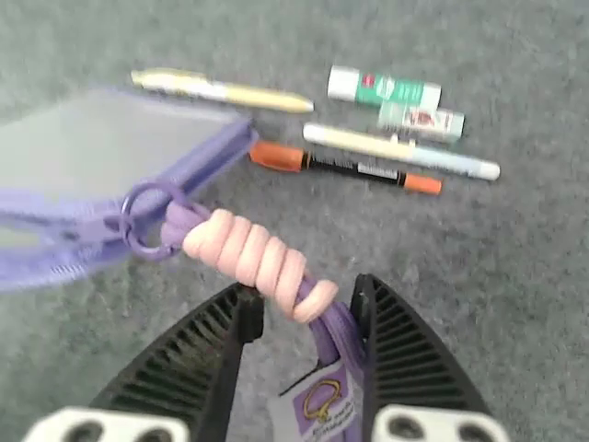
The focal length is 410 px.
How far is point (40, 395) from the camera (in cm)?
27.8
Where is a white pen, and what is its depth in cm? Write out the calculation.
Pixel: (408, 152)
Edges: (303, 128), (498, 170)
Span in the image = sqrt((498 - 303)^2 + (170 - 128)^2) = 199 px
True span: about 13.9 cm
Distance from the camera = focal length * true span / span in the image = 410 * 13.9 / 199 = 28.6 cm
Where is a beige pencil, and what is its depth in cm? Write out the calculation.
Pixel: (168, 80)
Edges: (131, 74), (313, 104)
Span in the image = sqrt((313 - 131)^2 + (104 - 74)^2) = 184 px
True span: about 15.1 cm
Distance from the camera = focal length * true span / span in the image = 410 * 15.1 / 184 = 33.6 cm
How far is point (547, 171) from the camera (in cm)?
28.7
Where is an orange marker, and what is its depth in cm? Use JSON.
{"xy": [279, 157], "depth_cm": 29.9}
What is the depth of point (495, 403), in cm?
25.2
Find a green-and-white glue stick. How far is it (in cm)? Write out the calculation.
Pixel: (351, 85)
Edges: (328, 80), (439, 100)
Span in the image = sqrt((439 - 328)^2 + (100 - 80)^2) = 113 px
True span: about 8.0 cm
Distance from the camera = focal length * true span / span in the image = 410 * 8.0 / 113 = 29.0 cm
